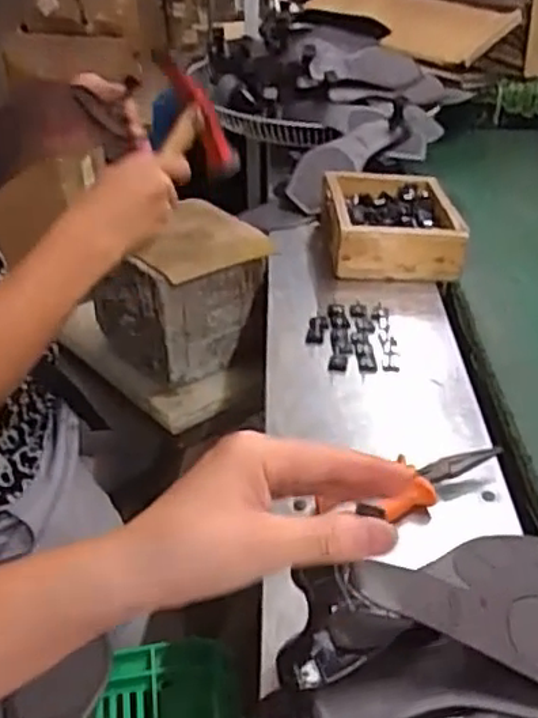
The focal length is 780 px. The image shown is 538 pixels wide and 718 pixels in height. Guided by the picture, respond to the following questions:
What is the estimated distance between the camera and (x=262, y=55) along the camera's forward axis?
4.105 feet

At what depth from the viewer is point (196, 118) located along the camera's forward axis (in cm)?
79.7

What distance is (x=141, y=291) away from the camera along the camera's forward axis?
2.862 ft

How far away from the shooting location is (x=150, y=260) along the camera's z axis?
2.809ft

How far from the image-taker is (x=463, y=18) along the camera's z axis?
1.468 metres

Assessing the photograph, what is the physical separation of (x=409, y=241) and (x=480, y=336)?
0.135m

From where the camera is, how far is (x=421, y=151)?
1.155 metres

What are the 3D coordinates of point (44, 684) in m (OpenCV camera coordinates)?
(-0.192, 0.284, 0.682)

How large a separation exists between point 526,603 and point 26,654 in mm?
312

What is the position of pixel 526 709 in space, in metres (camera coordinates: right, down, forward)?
(0.155, 0.209, 0.439)

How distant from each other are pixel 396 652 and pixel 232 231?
0.578 m

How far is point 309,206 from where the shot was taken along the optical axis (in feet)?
3.469

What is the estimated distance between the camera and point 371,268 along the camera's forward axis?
0.893 m

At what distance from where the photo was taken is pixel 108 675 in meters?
0.692

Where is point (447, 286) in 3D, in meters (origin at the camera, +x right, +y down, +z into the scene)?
(0.215, -0.086, 0.911)

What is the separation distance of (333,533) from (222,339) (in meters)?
0.606

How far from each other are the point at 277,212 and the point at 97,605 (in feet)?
2.491
